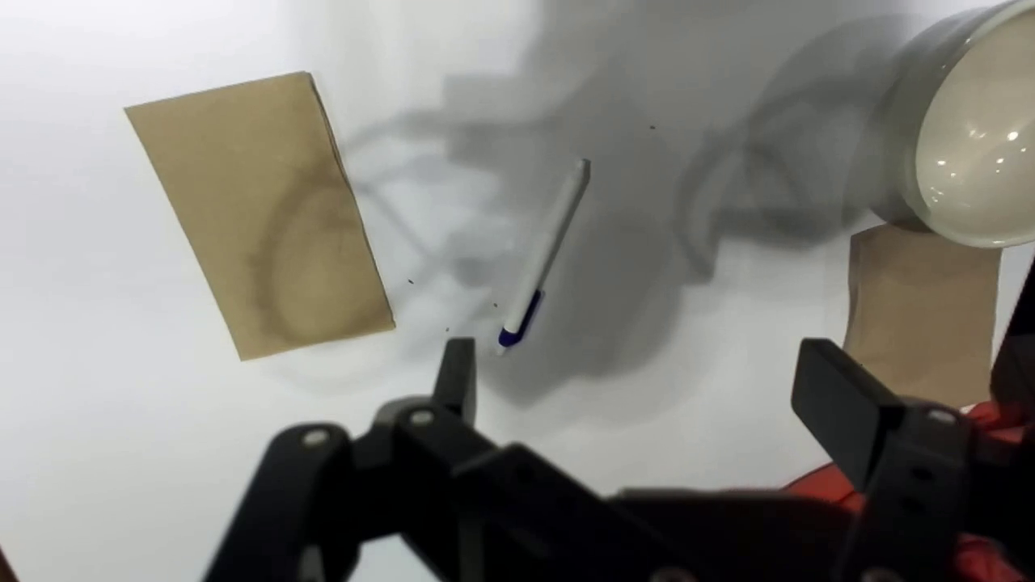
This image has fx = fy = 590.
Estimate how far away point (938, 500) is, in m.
0.086
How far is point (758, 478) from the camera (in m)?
0.484
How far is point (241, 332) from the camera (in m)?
0.387
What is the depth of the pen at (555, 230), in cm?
38.8
